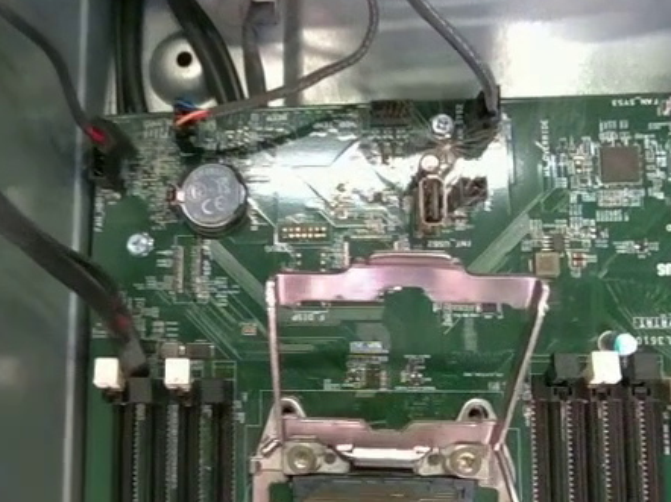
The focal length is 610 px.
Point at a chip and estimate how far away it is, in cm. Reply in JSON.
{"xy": [621, 164], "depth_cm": 17.9}
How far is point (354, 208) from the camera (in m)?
0.19
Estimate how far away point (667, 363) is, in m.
0.17
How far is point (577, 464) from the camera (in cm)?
16.8
